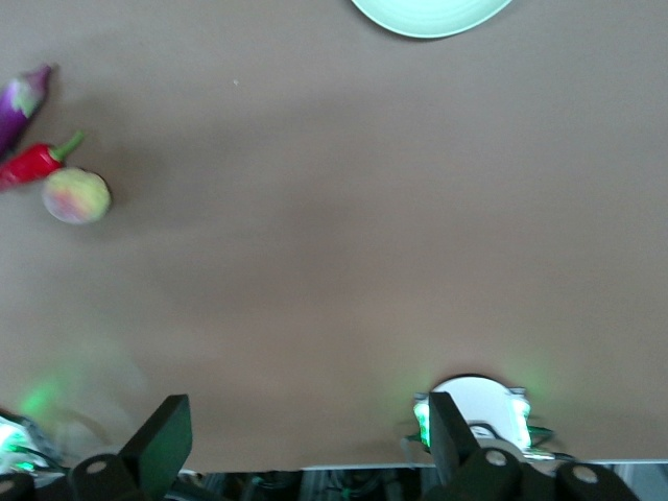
Distance of point (x=16, y=402) from the lens in m? Reply in plain English.
Answer:
It's 0.861 m away.
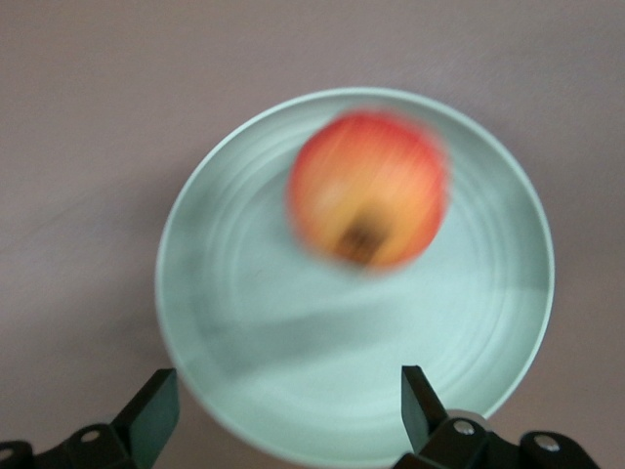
Distance of point (x=186, y=276) from the lens in m? Reply in plain English.
Answer:
It's 0.226 m away.
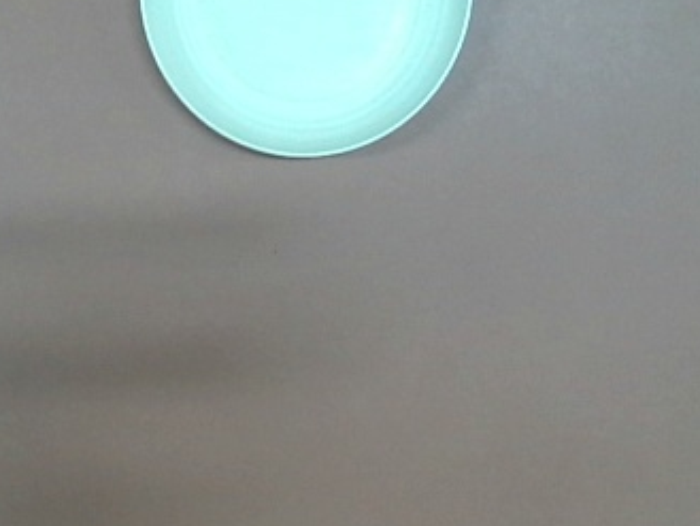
Distance of point (x=290, y=401) from the lens in m? Reply in plain English.
Answer:
It's 0.633 m away.
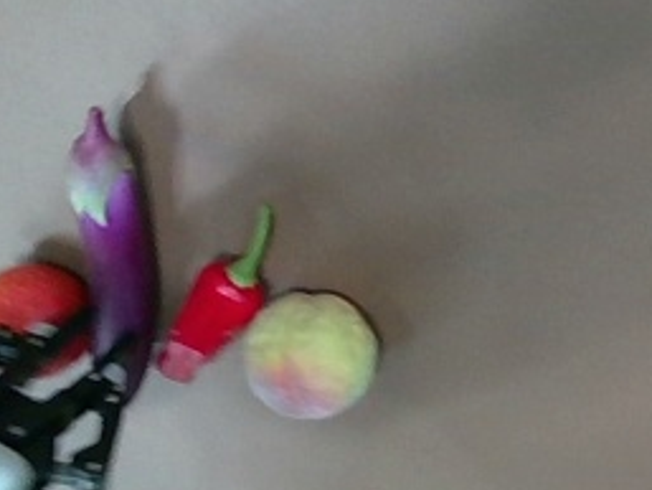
Distance of point (x=46, y=275) from the lens in m? Reply in plain English.
Answer:
It's 0.690 m away.
